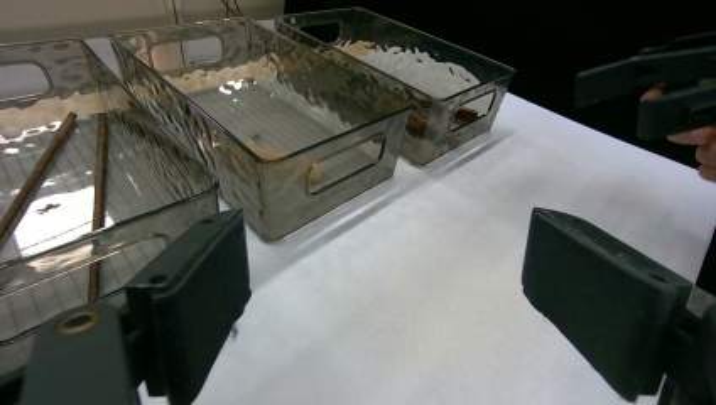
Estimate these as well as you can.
**Depth reading at the spot at pixel (x=284, y=257)?
A: 8 cm
B: 51 cm
C: 14 cm
D: 27 cm**
D

**Is the separation between the spot at pixel (x=553, y=127) and the camera under 120 cm?
A: No
B: Yes**
B

**For the log: distance between the spot at pixel (x=553, y=127) and the spot at pixel (x=267, y=24)?
A: 40 cm
B: 19 cm**
A

**Please determine whether the spot at pixel (x=267, y=24) is closer to the camera than the spot at pixel (x=507, y=388).
A: No
B: Yes**
A

